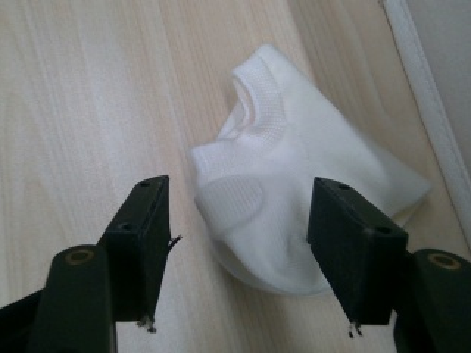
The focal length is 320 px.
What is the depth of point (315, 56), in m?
0.142
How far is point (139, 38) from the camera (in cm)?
15.1
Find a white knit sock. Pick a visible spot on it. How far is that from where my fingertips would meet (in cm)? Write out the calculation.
Where the fingertips would meet: pixel (234, 195), depth ≈ 11.2 cm
White knit sock: pixel (287, 141), depth ≈ 11.4 cm
Ahead = object depth − fingertip depth = 11.4 − 11.2 = 0.2 cm
Right of the fingertips ≈ 1.9 cm
Down from the fingertips ≈ -1.9 cm
Total distance = √(ahead² + right² + down²) = √(0.2² + 1.9² + (-1.9)²) = 2.7 cm
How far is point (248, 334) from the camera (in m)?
0.130
